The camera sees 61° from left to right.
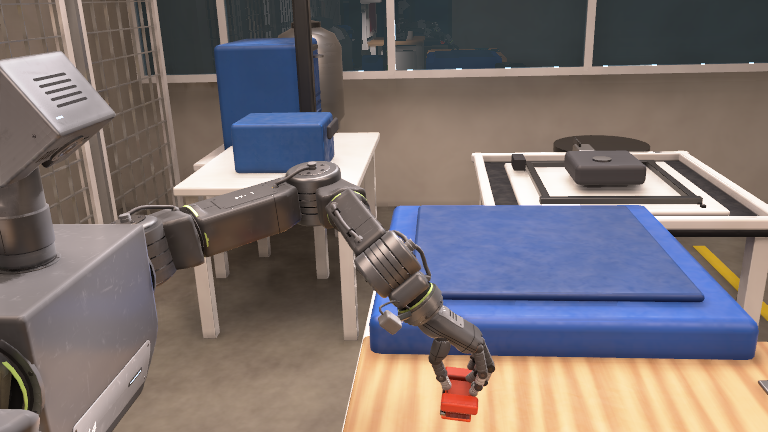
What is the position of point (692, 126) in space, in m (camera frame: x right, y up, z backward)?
(2.057, 0.597, -4.360)

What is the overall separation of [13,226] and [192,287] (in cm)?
288.0

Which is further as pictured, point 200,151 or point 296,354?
point 200,151

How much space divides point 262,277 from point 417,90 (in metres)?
1.714

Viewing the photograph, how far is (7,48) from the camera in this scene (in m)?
2.571

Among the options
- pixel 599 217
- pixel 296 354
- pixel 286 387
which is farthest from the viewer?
pixel 296 354

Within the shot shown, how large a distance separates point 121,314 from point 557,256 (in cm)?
103.3

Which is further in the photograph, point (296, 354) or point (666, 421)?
point (296, 354)

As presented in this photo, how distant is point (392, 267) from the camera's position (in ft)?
2.752

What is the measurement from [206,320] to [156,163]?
220.4 cm

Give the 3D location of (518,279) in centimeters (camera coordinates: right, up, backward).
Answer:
(29.1, -13.7, -141.3)

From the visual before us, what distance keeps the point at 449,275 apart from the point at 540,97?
3209 millimetres

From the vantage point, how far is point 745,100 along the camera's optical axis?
4.279 m

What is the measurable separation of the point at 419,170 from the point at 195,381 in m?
2.440

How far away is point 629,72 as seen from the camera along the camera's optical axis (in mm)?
4148

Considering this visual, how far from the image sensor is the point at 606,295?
1.336 meters

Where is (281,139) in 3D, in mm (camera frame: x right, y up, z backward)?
(-436, 325, -2781)

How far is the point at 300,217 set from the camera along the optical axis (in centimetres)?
108.6

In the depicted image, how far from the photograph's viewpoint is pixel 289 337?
2932 millimetres

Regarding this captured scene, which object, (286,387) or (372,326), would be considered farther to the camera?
(286,387)

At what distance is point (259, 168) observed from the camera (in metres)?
2.831

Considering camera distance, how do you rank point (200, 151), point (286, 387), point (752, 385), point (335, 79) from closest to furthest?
1. point (752, 385)
2. point (286, 387)
3. point (335, 79)
4. point (200, 151)

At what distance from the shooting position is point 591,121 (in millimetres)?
4404
